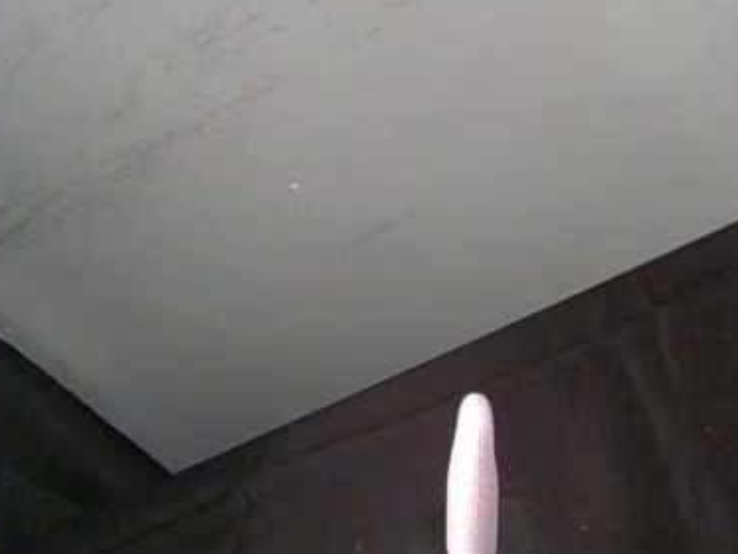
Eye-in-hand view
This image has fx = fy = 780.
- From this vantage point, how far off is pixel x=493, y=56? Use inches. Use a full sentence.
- The distance from the camera to pixel x=493, y=56 is 27.3 in.
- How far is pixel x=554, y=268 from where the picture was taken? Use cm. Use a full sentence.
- Seen from the camera, pixel x=554, y=268 lies at a depth of 83.1 cm.
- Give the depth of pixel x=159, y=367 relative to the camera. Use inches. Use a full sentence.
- Along the camera's viewing axis, pixel x=159, y=367 is 37.8 in out.
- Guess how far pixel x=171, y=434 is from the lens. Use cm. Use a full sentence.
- The range from the camera to pixel x=171, y=434 is 103.4 cm.
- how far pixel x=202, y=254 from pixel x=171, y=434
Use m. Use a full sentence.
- In the real scene, pixel x=202, y=254 and pixel x=171, y=434 are separated by 0.301 m, point to point.
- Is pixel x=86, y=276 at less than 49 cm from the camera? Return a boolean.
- False
